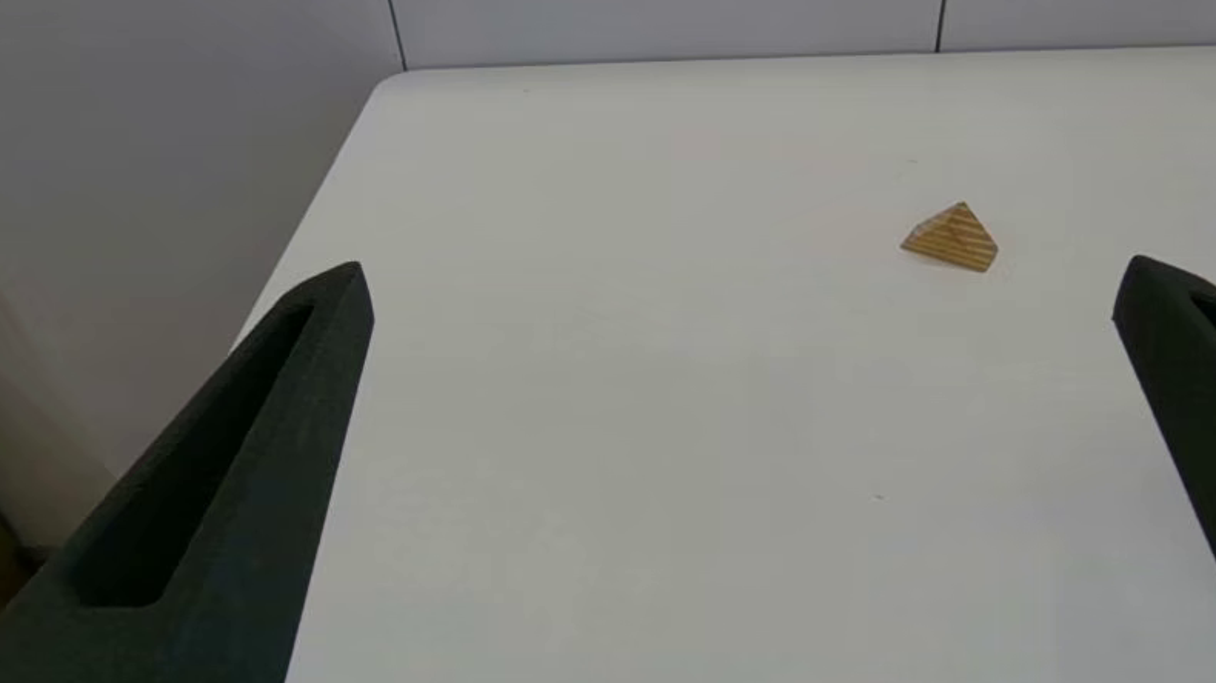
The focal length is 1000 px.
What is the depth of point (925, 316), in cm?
50.1
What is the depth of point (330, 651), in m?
0.365
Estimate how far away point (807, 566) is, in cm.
38.7
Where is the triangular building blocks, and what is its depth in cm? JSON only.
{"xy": [952, 236], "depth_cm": 55.0}
